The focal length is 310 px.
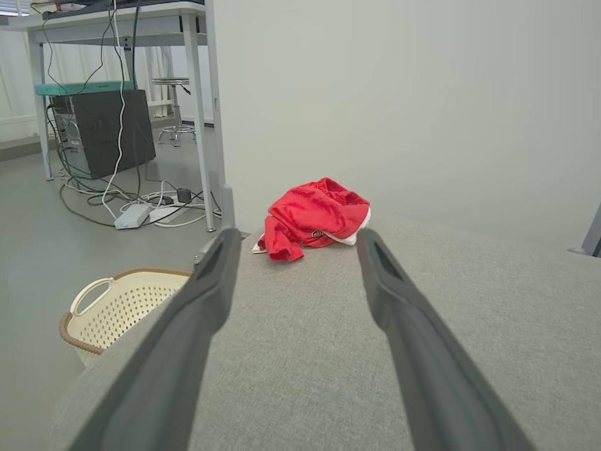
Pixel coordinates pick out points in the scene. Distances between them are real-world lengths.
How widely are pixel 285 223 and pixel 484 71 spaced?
1.878 feet

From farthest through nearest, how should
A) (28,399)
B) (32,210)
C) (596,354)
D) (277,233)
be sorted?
1. (32,210)
2. (28,399)
3. (277,233)
4. (596,354)

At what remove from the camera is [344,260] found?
38.9 centimetres

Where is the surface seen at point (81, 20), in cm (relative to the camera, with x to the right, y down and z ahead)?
(-80.7, -75.3, 107.4)

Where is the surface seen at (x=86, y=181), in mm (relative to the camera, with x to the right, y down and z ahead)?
(-1187, -242, 1686)

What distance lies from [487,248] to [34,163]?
2559mm

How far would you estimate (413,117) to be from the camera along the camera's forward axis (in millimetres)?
729

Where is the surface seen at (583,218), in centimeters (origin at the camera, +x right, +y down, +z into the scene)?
(63.6, -1.6, 65.7)

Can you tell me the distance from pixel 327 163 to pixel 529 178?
49.3 centimetres

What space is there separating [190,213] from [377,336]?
1259 mm

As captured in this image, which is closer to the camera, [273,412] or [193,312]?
[193,312]

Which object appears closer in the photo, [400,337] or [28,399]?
[400,337]

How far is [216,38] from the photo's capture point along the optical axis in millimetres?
820

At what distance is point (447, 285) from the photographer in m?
0.338

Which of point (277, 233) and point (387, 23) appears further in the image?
point (387, 23)

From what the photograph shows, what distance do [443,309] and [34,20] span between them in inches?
70.38

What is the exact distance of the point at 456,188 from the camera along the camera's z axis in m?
0.749

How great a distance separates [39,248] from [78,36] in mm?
871

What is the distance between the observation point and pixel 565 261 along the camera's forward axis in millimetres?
399

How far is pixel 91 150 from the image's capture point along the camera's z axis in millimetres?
1611

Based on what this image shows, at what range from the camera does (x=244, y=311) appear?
1.019ft

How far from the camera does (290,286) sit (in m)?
0.342

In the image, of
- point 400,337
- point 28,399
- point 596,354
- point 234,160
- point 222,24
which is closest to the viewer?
point 400,337
